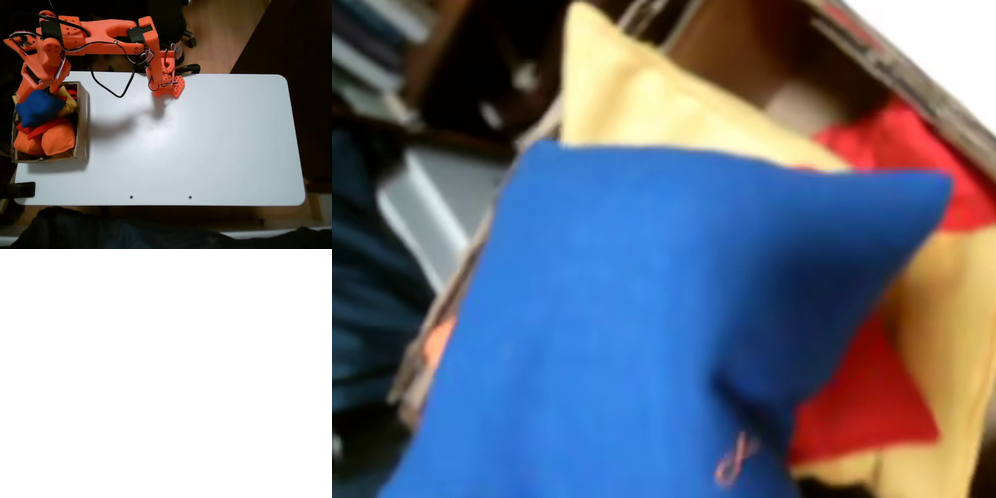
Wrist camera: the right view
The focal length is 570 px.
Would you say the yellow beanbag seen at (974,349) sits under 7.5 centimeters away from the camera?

no

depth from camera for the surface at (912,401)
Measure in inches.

roughly 5.2 inches

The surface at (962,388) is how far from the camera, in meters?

roughly 0.128 meters

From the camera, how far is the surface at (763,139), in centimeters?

roughly 16.7 centimeters

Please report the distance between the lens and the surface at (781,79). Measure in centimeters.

roughly 22.2 centimeters

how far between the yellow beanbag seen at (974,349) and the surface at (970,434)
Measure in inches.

roughly 0.8 inches

